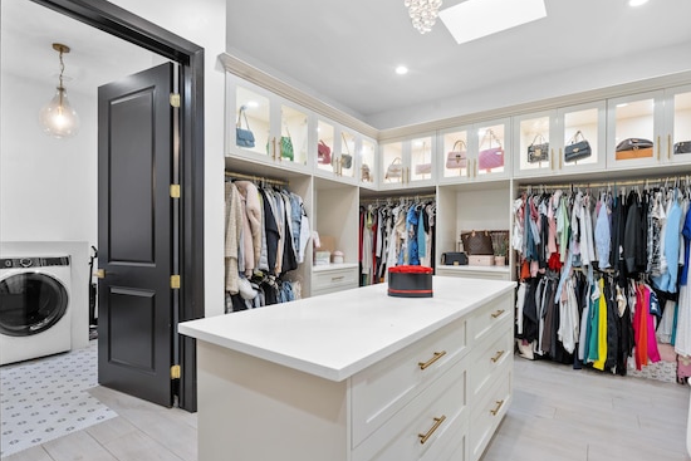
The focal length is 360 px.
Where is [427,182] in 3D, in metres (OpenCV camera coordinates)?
(0.91, -0.52, 3.91)

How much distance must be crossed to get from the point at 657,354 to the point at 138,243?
4.09m

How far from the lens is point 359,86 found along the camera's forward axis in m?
4.03

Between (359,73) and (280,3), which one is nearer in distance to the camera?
(280,3)

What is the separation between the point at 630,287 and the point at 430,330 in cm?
284

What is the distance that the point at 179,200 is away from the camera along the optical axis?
242 cm

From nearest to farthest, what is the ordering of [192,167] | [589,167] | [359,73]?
[192,167] → [589,167] → [359,73]

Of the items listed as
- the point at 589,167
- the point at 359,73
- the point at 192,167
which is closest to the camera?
the point at 192,167

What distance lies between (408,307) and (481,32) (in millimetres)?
2572

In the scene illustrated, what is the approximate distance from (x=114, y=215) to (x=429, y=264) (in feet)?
9.68

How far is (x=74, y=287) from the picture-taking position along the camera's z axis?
12.3 ft

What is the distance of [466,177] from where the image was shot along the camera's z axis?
12.0 ft

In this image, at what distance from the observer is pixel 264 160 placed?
2867 mm

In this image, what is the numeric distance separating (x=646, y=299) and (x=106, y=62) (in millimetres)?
5274

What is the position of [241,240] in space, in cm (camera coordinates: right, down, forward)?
(-78, 8, 277)

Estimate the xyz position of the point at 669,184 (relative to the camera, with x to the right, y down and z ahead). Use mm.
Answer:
(2774, -398, 2968)

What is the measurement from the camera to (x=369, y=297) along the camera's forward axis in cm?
178

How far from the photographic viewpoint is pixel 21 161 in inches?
153

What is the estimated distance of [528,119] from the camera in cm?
334

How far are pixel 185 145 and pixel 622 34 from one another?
3.53m

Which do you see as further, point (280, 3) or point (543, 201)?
point (543, 201)

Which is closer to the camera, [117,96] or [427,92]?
[117,96]

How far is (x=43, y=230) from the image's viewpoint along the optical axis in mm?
4033
